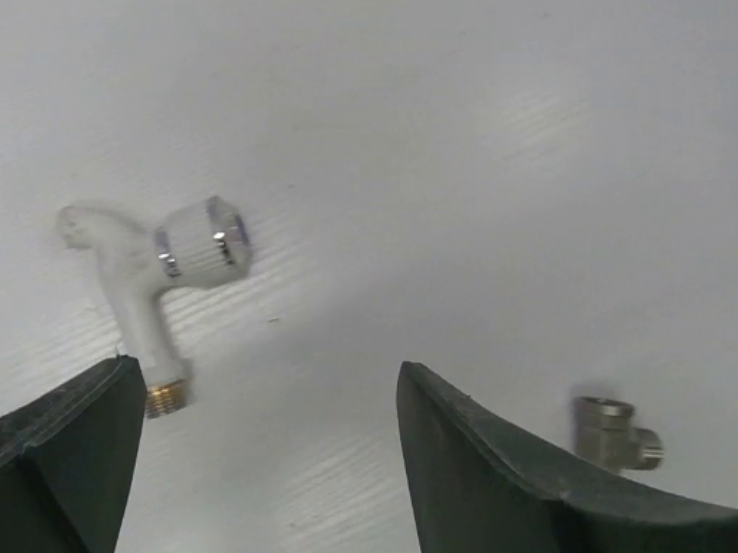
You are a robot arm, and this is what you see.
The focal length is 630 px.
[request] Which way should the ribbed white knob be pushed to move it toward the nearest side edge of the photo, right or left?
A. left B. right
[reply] A
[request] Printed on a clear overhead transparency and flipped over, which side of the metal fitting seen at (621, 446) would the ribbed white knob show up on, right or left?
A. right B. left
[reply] A
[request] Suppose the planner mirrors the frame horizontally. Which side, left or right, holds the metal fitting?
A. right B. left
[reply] B
